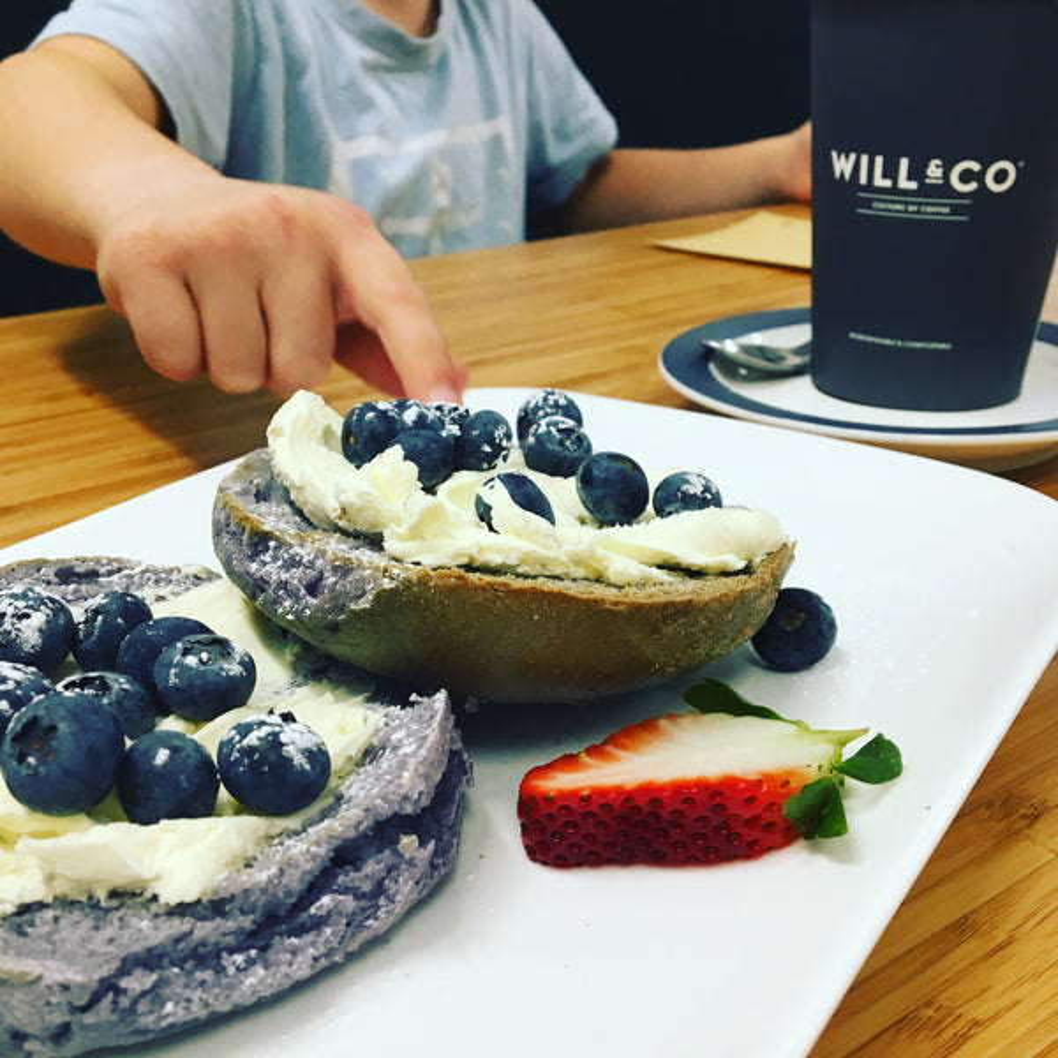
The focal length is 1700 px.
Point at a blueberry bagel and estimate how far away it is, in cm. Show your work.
Pixel: (473, 573)
Edge pixels: (214, 521), (774, 600)
Span in pixels = sqrt((774 - 214)^2 + (600 - 521)^2) = 566 px
Physical span: about 9.6 cm
Distance = focal length * physical span / span in pixels = 1700 * 9.6 / 566 = 28.8 cm
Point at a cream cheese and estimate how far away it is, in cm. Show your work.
Pixel: (515, 533)
Edge pixels: (275, 469), (776, 547)
Span in pixels = sqrt((776 - 275)^2 + (547 - 469)^2) = 507 px
Physical span: about 8.9 cm
Distance = focal length * physical span / span in pixels = 1700 * 8.9 / 507 = 29.8 cm
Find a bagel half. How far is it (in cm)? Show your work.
Pixel: (473, 609)
Edge pixels: (219, 561), (743, 640)
Span in pixels = sqrt((743 - 219)^2 + (640 - 561)^2) = 530 px
Physical span: about 8.9 cm
Distance = focal length * physical span / span in pixels = 1700 * 8.9 / 530 = 28.5 cm
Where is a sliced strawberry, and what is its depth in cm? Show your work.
Pixel: (688, 787)
Edge pixels: (519, 815), (896, 755)
Span in pixels = sqrt((896 - 519)^2 + (815 - 755)^2) = 382 px
Physical span: about 6.0 cm
Distance = focal length * physical span / span in pixels = 1700 * 6.0 / 382 = 26.7 cm
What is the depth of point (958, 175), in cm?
38.2
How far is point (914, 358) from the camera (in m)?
0.410
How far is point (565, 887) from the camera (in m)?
0.261
